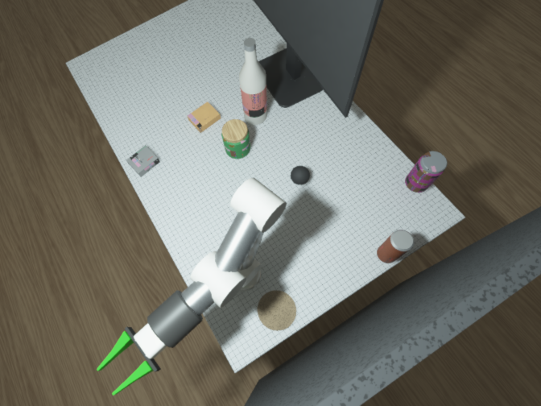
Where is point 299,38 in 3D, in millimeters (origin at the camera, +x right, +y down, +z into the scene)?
(80, -461, 1012)

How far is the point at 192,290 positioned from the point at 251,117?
646 millimetres

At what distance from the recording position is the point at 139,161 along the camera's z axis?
1079mm

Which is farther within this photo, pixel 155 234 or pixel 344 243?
pixel 155 234

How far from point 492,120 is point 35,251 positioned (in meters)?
2.504

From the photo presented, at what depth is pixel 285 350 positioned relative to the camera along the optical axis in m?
1.578

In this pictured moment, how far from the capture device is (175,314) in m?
0.619

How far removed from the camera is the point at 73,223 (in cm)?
181.1

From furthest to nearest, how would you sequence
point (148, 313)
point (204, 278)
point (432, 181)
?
1. point (148, 313)
2. point (432, 181)
3. point (204, 278)

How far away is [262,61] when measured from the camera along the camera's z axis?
4.084ft

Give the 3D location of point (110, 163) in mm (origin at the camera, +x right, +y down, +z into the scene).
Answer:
(-906, -221, 1946)

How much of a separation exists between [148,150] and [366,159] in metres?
0.672

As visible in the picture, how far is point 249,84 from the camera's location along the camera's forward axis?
0.984 meters

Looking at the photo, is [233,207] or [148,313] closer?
[233,207]

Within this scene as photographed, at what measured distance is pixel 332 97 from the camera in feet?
3.299

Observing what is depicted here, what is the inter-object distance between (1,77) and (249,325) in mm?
2437

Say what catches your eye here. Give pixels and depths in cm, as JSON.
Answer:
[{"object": "jar", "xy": [236, 138], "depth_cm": 101.3}, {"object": "monitor", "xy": [320, 47], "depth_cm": 93.6}, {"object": "can", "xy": [395, 246], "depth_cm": 86.3}, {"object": "coaster", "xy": [276, 310], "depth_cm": 93.2}]

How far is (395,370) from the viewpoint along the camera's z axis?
34.4 centimetres
